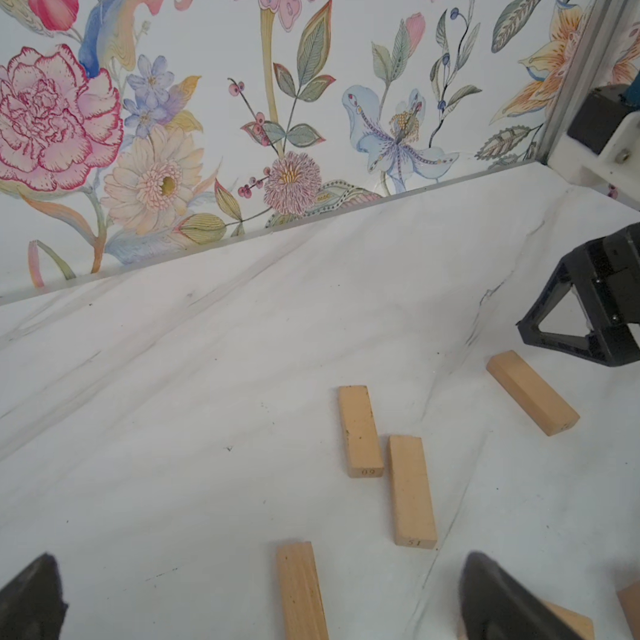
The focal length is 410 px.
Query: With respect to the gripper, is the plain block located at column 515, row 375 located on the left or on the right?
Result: Right.
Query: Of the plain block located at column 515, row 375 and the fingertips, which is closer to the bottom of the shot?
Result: The fingertips.
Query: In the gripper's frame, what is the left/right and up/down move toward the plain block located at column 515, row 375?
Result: 0.225 metres right; 0.094 metres down.
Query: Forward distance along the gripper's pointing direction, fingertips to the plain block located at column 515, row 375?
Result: Approximately 0.243 metres.
